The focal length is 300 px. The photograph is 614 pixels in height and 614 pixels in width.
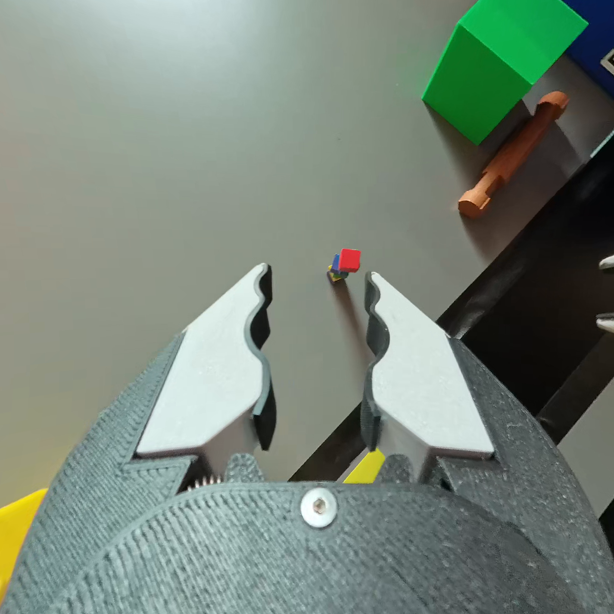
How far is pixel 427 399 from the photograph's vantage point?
0.07 m

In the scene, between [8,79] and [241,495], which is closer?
[241,495]

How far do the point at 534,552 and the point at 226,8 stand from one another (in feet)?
1.17

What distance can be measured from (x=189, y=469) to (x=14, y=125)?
30.8 centimetres

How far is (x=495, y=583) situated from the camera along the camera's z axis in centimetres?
4.1

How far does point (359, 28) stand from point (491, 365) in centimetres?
29.1

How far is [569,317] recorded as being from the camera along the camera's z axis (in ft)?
0.72

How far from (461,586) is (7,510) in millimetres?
188

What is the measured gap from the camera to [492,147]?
0.767ft

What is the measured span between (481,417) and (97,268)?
9.96 inches

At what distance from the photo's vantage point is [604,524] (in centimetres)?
23.6

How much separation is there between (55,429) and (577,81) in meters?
0.48

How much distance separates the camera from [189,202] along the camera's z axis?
0.23m

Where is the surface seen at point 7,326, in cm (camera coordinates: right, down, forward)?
(-20.6, 1.3, 22.2)

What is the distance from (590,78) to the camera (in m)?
0.24

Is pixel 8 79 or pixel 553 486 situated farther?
pixel 8 79

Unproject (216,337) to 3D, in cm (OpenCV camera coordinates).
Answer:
(-2.7, 0.9, 9.4)

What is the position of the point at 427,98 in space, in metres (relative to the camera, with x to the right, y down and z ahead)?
(0.099, -0.169, 0.234)

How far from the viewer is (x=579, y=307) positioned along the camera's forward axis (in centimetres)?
22.1

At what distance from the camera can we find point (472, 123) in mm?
222
